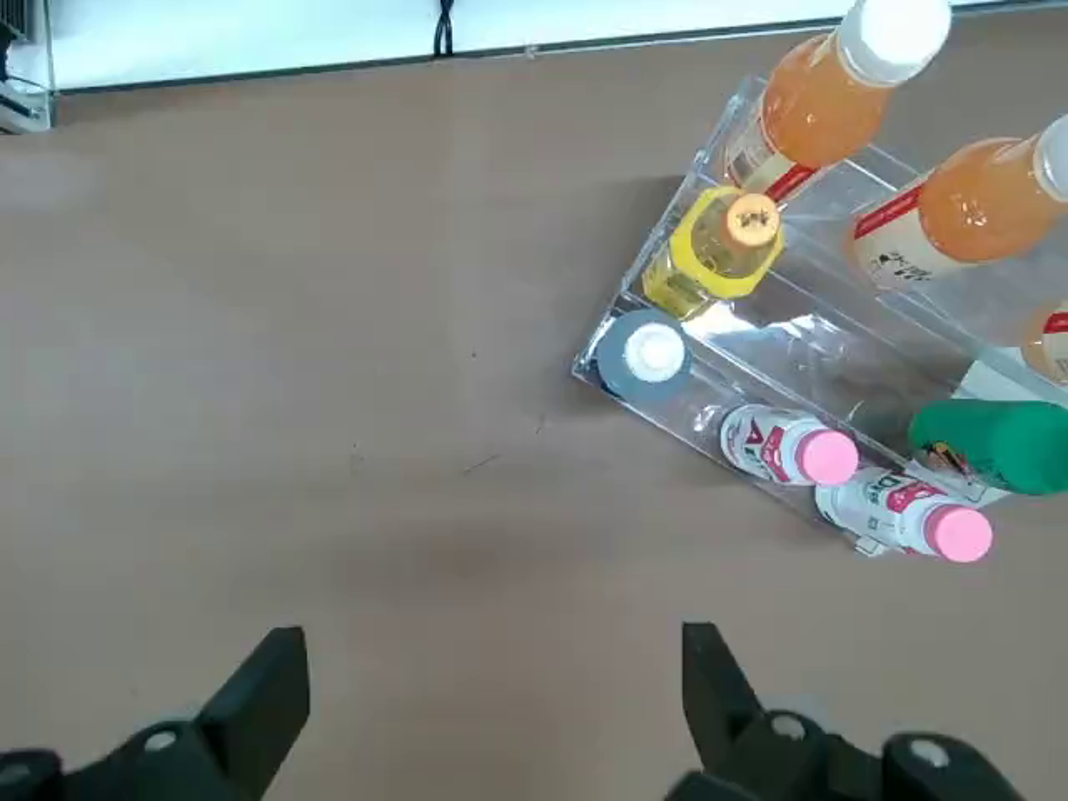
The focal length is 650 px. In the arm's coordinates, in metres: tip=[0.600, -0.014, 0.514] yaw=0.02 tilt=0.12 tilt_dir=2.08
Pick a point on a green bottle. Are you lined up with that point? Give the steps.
Green bottle: pixel (1003, 443)
Spot straight below the gripper: (557, 451)
Offset right in the image ≈ 0.309 m
Offset up in the image ≈ 0.023 m
Image right, in the arm's axes = (cos(yaw), sin(yaw)) = (cos(0.02), sin(0.02)) = (1.000, 0.020)
Image up, in the arm's axes = (-sin(yaw), cos(yaw)) = (-0.020, 1.000)
Move = offset right × image right + offset up × image up = 0.309 × (1.000, 0.020) + 0.023 × (-0.020, 1.000) = (0.309, 0.029) m
New position = tip + move = (0.600, -0.014) + (0.309, 0.029) = (0.909, 0.015) m
Distance to move = √(0.309² + 0.029²) = 0.310 m
Lined up (within 0.02 m)? 0.310 ≥ 0.02, so no
